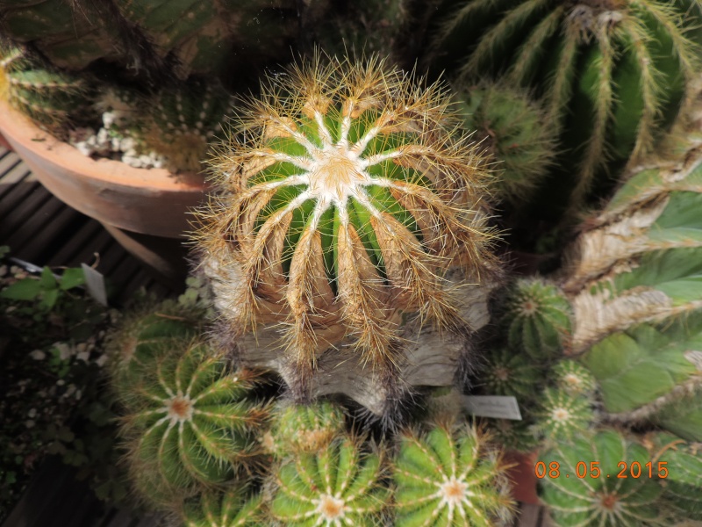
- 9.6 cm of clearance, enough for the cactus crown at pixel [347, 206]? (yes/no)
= no
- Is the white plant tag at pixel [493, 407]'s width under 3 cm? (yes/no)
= yes
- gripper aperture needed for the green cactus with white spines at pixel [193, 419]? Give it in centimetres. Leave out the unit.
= 9.3
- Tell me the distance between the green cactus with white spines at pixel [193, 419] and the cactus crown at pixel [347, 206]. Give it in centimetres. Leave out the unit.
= 17.4
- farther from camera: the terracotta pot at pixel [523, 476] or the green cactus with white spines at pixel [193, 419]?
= terracotta pot
